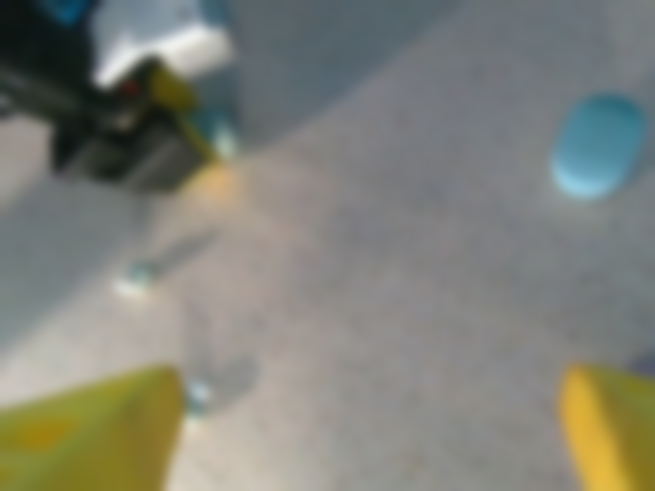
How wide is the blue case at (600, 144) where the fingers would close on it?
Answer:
4.0 cm
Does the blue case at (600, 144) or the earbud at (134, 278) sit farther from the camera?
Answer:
the earbud
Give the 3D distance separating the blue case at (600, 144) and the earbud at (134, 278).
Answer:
29.7 cm
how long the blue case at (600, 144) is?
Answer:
6.2 cm
